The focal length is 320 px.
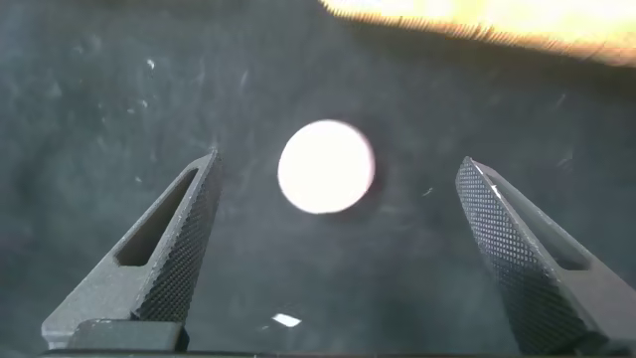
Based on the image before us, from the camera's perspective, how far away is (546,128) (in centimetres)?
22.7

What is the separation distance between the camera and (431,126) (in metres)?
0.24

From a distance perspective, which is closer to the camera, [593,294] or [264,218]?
[593,294]

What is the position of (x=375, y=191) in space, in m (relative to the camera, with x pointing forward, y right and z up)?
(0.259, 0.047, -0.007)

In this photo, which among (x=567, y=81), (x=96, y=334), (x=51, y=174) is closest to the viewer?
(x=96, y=334)

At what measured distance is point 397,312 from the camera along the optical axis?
26.2cm

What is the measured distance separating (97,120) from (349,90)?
24.8 cm

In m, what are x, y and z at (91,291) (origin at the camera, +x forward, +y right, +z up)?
(0.072, -0.051, -0.025)

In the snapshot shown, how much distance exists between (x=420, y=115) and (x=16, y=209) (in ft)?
1.40

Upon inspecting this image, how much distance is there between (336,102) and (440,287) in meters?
0.17

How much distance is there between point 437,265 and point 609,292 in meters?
0.19

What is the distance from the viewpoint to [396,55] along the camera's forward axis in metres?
0.24

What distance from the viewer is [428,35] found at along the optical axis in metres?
0.24

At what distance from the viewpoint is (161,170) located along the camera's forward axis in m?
0.30

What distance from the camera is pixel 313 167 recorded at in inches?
9.31

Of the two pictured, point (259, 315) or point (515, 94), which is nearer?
point (515, 94)

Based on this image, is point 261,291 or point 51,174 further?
point 51,174

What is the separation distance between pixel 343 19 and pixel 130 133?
0.724 feet

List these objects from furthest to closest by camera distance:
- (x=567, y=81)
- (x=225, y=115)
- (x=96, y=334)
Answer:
1. (x=225, y=115)
2. (x=567, y=81)
3. (x=96, y=334)

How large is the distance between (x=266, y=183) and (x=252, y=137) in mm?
41

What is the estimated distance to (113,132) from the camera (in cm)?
31.1

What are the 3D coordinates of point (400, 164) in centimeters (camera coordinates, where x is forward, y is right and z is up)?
(25.2, 6.6, 1.4)

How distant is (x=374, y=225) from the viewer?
0.26 metres
